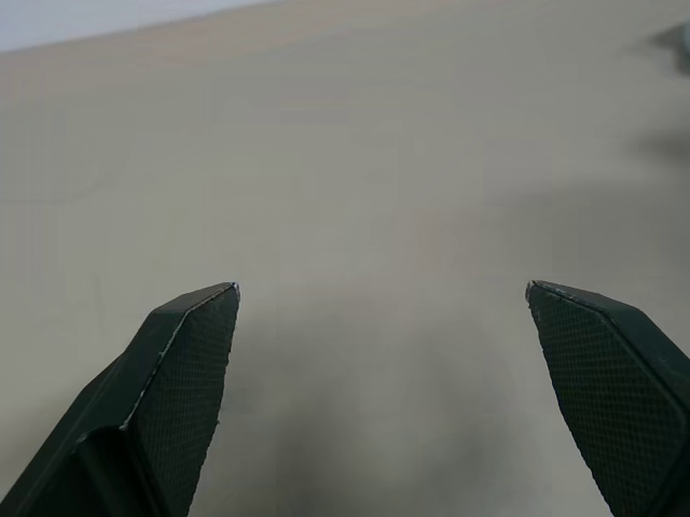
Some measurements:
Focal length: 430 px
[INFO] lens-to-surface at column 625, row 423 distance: 6.7 cm
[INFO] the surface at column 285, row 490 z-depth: 9.9 cm
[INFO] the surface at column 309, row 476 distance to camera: 10.4 cm
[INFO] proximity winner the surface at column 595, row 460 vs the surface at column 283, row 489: the surface at column 595, row 460
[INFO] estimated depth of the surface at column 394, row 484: 10.5 cm
